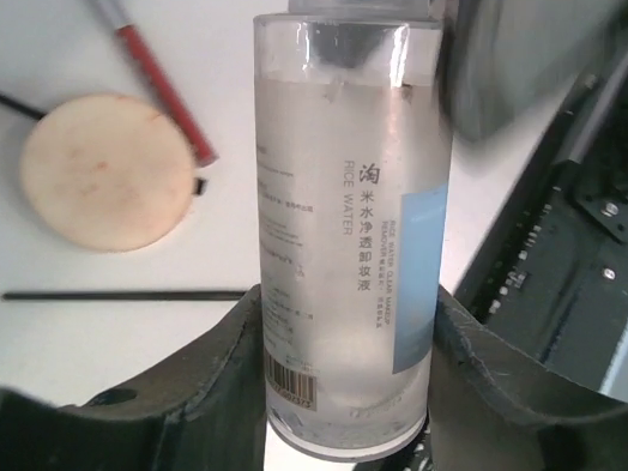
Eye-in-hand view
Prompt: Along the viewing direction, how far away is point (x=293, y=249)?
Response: 10.2 centimeters.

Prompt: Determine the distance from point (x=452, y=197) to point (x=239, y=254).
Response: 16.4 centimeters.

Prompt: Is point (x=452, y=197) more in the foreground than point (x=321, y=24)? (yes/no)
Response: No.

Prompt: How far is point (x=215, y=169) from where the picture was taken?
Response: 33.1 centimeters.

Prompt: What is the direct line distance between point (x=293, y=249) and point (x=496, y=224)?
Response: 32.4 centimeters.

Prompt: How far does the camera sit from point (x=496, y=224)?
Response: 39.1 centimeters.

